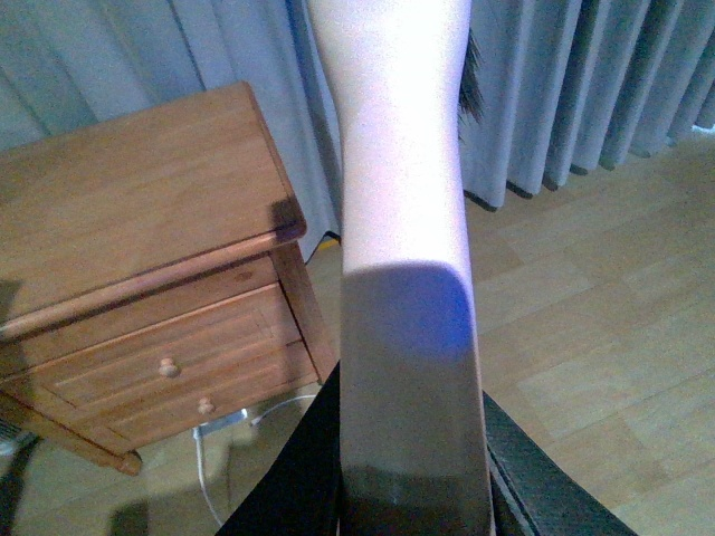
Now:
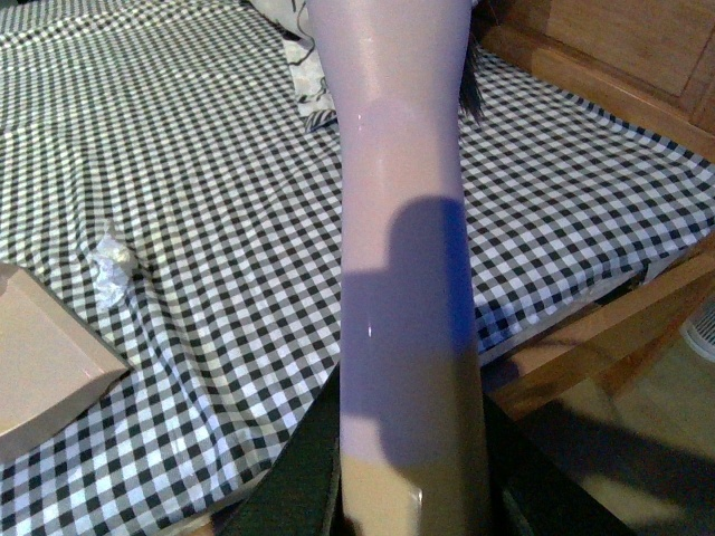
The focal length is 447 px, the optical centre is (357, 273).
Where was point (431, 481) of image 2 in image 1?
moved
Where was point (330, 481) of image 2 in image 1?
on the gripper
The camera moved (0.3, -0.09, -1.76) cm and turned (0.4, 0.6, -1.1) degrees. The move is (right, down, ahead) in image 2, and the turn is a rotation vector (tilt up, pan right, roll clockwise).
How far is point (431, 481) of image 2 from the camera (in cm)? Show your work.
In image 1: it moved, so can't triangulate
Estimated depth ≈ 6.5 cm
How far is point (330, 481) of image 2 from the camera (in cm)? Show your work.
In image 1: it moves with the camera, so can't triangulate
Estimated depth ≈ 6.5 cm
